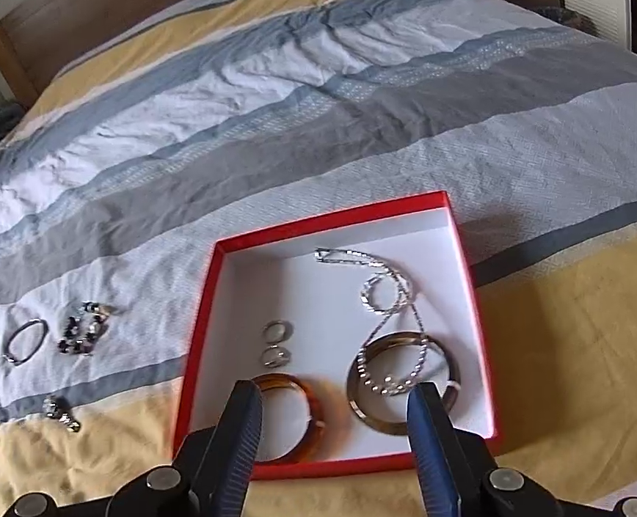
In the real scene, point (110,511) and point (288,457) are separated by 21.8 cm, point to point.
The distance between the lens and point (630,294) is 26.0 cm.
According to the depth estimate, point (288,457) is 26.5 cm from the camera.
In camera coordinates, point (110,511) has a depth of 6.4 cm.
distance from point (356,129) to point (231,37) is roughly 81.6 cm
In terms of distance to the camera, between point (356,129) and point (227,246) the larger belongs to point (356,129).
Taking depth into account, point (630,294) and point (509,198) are 13.9 cm apart.
